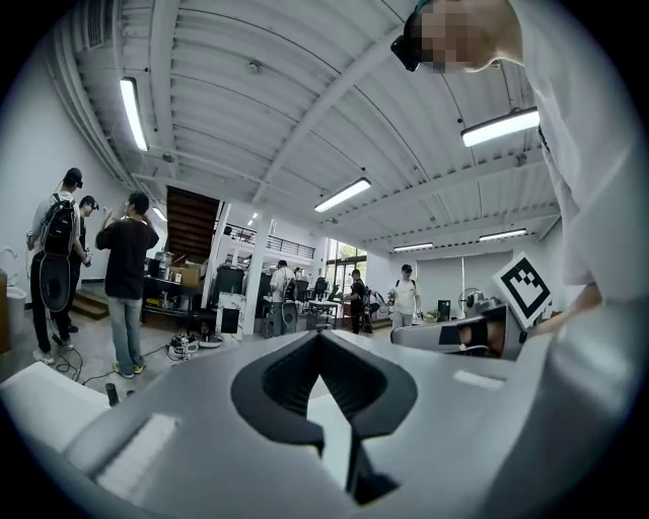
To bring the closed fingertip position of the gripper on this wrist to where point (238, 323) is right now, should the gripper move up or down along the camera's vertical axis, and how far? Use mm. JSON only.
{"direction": "down", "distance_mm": 1114}

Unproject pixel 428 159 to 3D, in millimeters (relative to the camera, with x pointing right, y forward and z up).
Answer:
(1459, 1638, 1332)

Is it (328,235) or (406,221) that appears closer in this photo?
(406,221)

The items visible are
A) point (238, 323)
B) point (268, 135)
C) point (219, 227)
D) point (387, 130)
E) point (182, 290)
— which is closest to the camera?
point (387, 130)

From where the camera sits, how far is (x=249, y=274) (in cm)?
296.2

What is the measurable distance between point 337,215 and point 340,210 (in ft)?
0.94

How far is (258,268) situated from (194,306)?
5.180 ft

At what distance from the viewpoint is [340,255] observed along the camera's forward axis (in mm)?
5257

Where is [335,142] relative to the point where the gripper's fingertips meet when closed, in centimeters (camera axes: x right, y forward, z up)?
(16.0, 157.3, 151.4)

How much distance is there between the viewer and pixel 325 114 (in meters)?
1.30

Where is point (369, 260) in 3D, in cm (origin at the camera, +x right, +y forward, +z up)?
(175.4, 548.2, -12.8)

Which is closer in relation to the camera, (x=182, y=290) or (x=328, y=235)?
(x=182, y=290)

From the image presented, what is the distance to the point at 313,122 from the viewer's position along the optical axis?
126.2 centimetres

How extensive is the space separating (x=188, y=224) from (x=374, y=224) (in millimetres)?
4900

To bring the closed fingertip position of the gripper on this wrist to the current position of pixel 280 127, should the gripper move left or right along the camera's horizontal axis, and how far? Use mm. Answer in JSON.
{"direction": "left", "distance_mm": 514}

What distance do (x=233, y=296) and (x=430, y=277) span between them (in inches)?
236.28

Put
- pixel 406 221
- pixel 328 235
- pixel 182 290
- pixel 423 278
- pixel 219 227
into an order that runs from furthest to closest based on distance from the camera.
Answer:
pixel 423 278 > pixel 328 235 > pixel 406 221 > pixel 219 227 > pixel 182 290

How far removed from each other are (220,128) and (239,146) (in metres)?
0.39

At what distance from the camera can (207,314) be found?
237.8cm

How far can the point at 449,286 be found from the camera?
4.36 metres

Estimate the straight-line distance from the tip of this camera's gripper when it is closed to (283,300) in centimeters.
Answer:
278.9

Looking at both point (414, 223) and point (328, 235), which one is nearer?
point (414, 223)

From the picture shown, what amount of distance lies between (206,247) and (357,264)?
4703mm

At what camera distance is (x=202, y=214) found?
3101 millimetres

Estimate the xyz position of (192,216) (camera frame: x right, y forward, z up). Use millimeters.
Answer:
(-3220, 3060, 998)

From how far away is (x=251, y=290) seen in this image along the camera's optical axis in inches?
115.36

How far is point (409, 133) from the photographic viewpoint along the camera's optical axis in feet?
4.43
